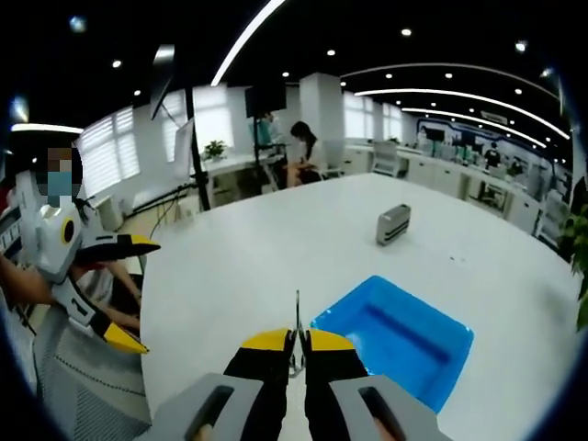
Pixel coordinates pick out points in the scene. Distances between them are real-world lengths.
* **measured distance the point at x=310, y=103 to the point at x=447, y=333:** 4.41 m.
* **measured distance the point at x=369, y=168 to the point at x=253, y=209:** 2.81 m.
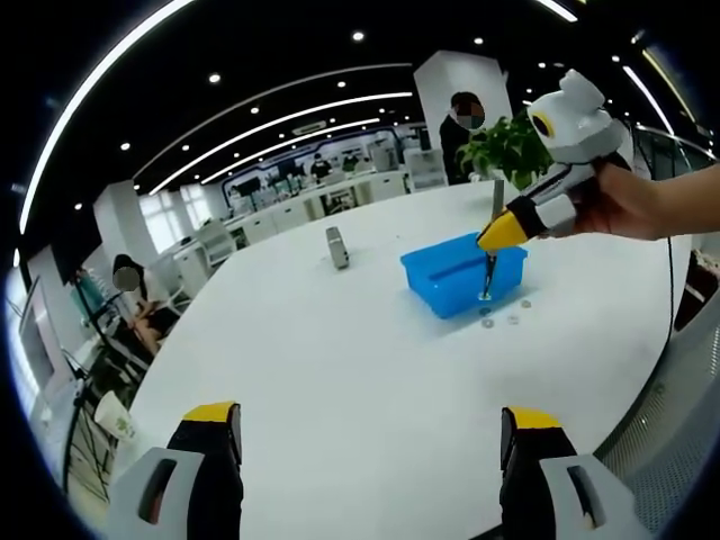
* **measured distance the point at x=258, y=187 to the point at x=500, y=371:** 5.64 m.
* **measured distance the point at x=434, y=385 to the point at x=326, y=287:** 0.30 m.
